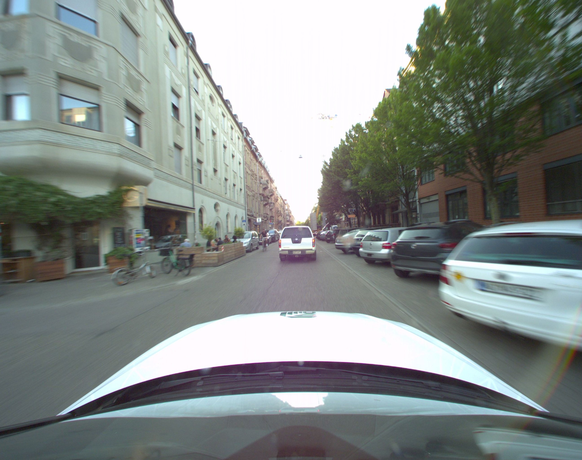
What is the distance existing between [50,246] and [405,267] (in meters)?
12.3

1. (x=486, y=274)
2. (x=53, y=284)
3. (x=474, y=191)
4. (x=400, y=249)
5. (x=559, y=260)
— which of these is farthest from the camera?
(x=474, y=191)

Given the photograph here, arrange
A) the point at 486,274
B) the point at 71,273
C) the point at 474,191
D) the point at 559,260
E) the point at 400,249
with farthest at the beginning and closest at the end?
1. the point at 474,191
2. the point at 71,273
3. the point at 400,249
4. the point at 486,274
5. the point at 559,260

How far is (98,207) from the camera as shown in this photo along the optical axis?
8447 millimetres

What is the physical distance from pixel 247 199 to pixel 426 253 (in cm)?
2873

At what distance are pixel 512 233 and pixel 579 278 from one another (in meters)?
0.82

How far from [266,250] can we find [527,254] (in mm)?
15937

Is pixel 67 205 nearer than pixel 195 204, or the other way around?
pixel 67 205

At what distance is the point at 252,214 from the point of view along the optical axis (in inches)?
1321

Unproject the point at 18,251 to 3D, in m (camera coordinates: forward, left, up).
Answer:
(8.03, 10.20, -0.83)

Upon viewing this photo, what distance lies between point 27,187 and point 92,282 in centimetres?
381

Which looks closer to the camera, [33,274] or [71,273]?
[33,274]

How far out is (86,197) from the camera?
8420 millimetres

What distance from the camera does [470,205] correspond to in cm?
1550

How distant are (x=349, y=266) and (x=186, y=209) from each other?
11437 millimetres

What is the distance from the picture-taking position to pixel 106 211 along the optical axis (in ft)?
27.9

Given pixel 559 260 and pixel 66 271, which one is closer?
pixel 559 260

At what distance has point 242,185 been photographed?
30263 mm

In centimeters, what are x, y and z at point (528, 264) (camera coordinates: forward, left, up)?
(239, -257, -39)

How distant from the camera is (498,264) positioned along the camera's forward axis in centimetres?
259

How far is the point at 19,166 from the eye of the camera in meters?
7.52

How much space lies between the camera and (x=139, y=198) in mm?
9303

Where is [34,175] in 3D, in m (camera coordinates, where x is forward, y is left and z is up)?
(7.84, 9.39, 1.89)
